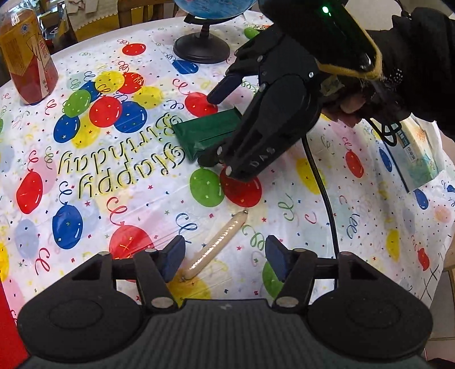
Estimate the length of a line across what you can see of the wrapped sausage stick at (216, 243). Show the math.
Physical size ≈ 8.9 cm
Endpoints: (181, 279), (248, 212)
Size in the image = √((248 − 181)² + (279 − 212)²) = 95 px
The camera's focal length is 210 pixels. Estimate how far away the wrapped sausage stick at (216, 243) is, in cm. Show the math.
Distance from the camera = focal length × physical size ÷ size in the image = 210 × 8.9 ÷ 95 = 19.7 cm
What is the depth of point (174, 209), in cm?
19.6
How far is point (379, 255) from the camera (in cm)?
22.5
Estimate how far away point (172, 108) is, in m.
0.243
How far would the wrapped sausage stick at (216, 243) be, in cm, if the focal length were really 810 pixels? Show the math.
Distance from the camera = focal length × physical size ÷ size in the image = 810 × 8.9 ÷ 95 = 75.9 cm
